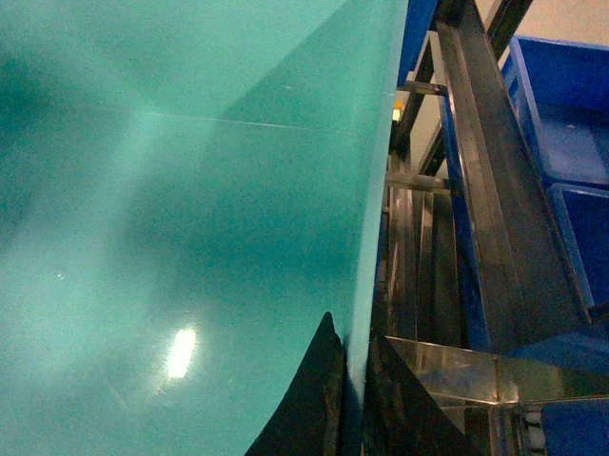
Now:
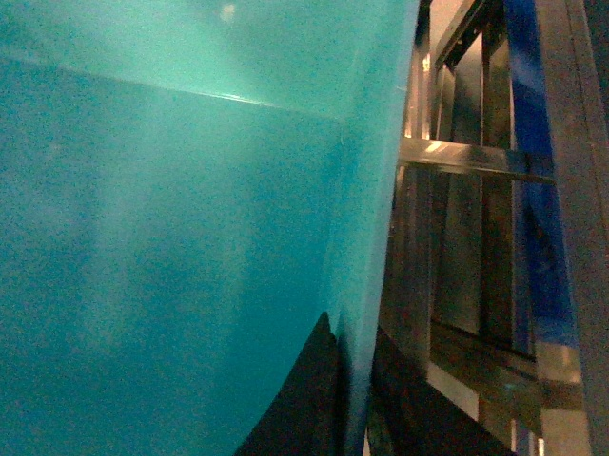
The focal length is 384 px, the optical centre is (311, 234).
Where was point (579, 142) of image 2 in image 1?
[477, 174]
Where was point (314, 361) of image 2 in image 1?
on the gripper
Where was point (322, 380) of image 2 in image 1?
on the gripper
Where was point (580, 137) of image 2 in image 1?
[477, 171]
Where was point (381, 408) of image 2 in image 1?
on the gripper
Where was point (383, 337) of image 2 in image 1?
on the gripper
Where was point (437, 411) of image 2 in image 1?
on the gripper
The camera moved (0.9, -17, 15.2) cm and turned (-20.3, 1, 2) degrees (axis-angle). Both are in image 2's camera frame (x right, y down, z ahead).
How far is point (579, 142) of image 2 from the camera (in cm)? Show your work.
Same point in image 1: (477, 174)
Lens distortion: small
Without the rotation = (477, 174) rotated by (20.3, -1, -2) degrees = (486, 14)
Parallax in y = 14 − 142 = -128 px
Pixels from centre = 14 − 234 = -220 px
Depth = (focal length × move down − pixels from centre × move ahead) ÷ parallax = (384 × (-17) − (-220) × 15.2) ÷ (-128) = (-6528 − (-3344)) ÷ (-128) = -3184 ÷ (-128) = 24.9 cm
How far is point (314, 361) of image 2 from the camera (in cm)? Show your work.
Same point in image 1: it moves with the camera, so can't triangulate
Depth ≈ 7.9 cm
